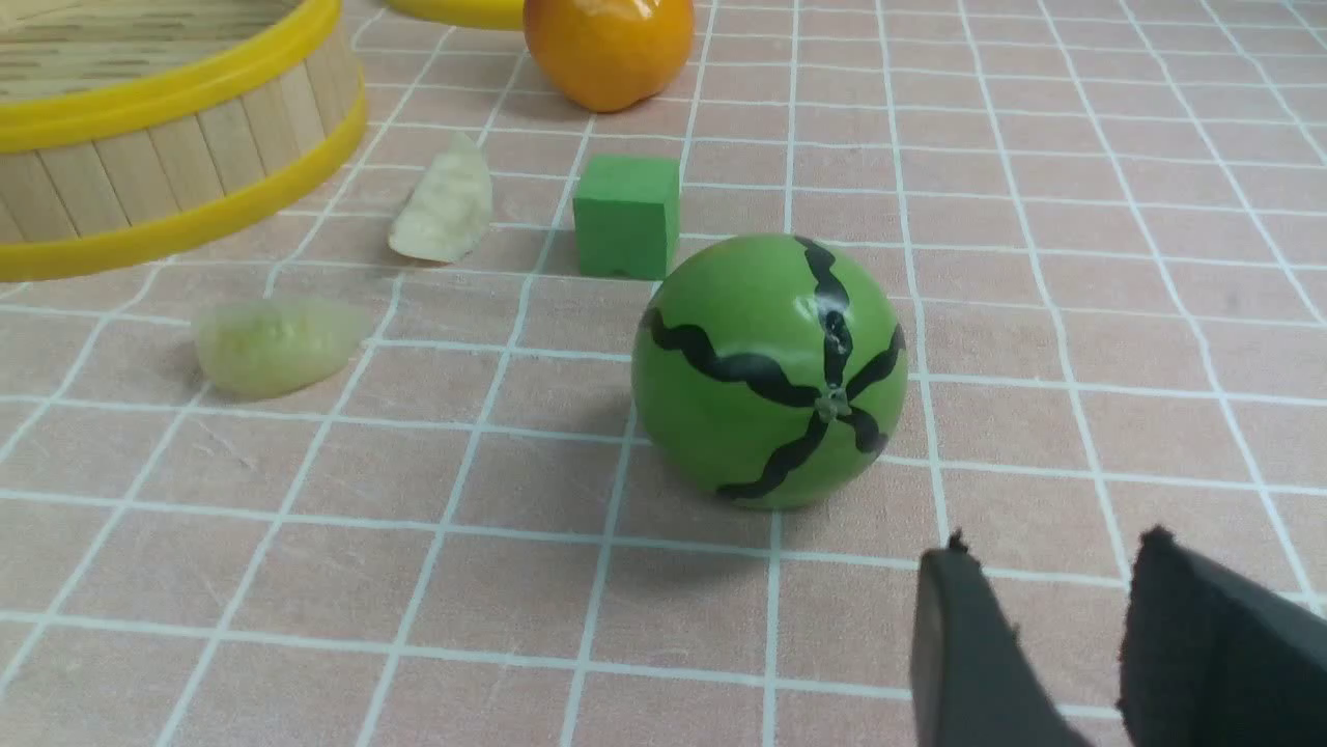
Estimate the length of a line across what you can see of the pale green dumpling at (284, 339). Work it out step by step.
Physical span ≈ 3.1 cm
Edge pixels: (279, 299), (291, 391)
Span in the image = √((291 - 279)² + (391 - 299)²) = 93 px
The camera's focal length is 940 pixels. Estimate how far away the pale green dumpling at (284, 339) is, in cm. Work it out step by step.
Distance = focal length × physical span / span in the image = 940 × 3.1 / 93 = 31.3 cm
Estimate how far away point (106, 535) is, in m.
0.27
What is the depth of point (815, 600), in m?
0.25
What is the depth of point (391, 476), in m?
0.29
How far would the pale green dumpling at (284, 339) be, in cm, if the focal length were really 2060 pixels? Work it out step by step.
Distance = focal length × physical span / span in the image = 2060 × 3.1 / 93 = 68.7 cm
